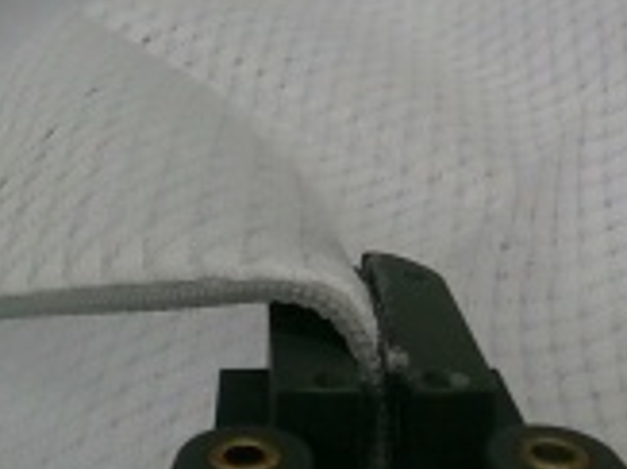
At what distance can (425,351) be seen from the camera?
0.283 ft

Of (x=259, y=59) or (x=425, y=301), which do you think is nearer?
(x=425, y=301)

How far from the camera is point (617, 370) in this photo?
15.6 cm

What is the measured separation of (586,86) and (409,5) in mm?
59

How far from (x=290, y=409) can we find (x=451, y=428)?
0.02 m

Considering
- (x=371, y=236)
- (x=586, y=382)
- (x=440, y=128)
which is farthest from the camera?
(x=440, y=128)

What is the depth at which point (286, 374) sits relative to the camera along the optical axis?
0.276ft

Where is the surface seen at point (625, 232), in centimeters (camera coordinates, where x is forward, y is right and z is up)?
(18.0, 6.6, 0.0)

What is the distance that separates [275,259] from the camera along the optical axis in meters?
0.10

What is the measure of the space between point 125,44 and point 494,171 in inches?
4.09

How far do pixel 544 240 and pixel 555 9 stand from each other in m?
0.09

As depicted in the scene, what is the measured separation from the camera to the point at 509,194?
0.19 m

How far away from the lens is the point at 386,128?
20.8 cm

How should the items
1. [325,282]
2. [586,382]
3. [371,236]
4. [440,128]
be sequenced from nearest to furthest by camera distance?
[325,282]
[586,382]
[371,236]
[440,128]

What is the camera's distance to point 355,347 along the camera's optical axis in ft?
0.30

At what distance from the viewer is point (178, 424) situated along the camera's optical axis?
0.517 ft

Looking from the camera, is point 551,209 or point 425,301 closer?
point 425,301

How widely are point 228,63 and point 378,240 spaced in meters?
0.07

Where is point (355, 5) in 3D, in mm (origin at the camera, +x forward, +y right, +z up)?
(247, 12, 66)

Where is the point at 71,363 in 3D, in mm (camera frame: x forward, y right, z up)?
(169, -50, -26)

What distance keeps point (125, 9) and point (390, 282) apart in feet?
0.55

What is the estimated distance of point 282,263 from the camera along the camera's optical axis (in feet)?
0.33

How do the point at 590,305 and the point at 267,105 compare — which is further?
the point at 267,105
